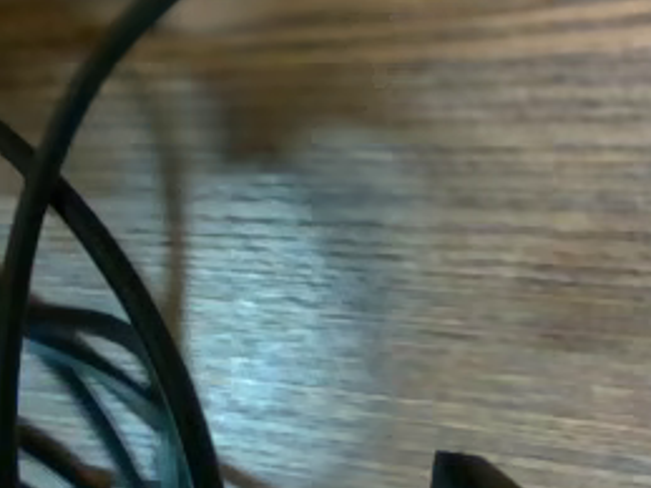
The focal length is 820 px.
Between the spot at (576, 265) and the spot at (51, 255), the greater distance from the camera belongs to the spot at (51, 255).
